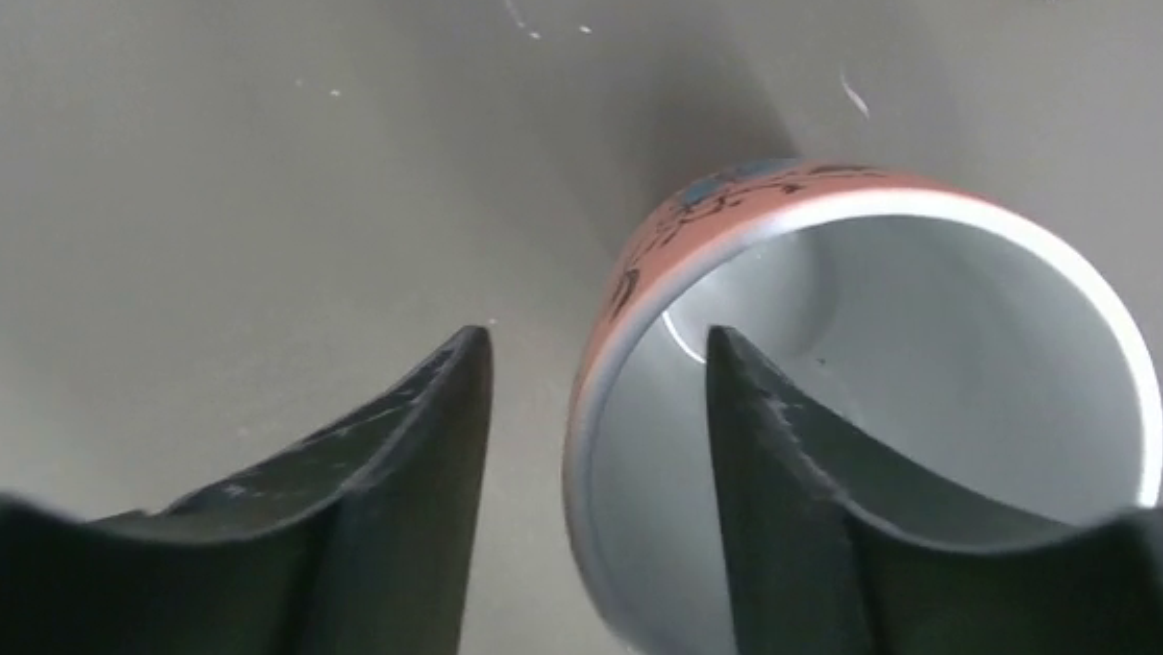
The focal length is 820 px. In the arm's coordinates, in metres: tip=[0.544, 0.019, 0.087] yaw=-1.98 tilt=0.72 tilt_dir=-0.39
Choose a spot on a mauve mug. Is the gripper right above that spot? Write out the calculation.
Mauve mug: pixel (1032, 351)
Going straight down, the gripper lands at: (598, 343)
Error right in the picture ≈ 0.069 m
Error up in the picture ≈ 0.005 m
Picture right, in the arm's axes = (cos(yaw), sin(yaw)) = (cos(-1.98), sin(-1.98)) = (-0.398, -0.917)
Picture up, in the arm's axes = (-sin(yaw), cos(yaw)) = (0.917, -0.398)
Move = error right × picture right + error up × picture up = 0.069 × (-0.398, -0.917) + 0.005 × (0.917, -0.398) = (-0.023, -0.065) m
New position = tip + move = (0.544, 0.019) + (-0.023, -0.065) = (0.521, -0.046) m
Length of the move = √((-0.023)² + (-0.065)²) = 0.069 m
Lined up (within 0.02 m)? 0.069 ≥ 0.02, so no
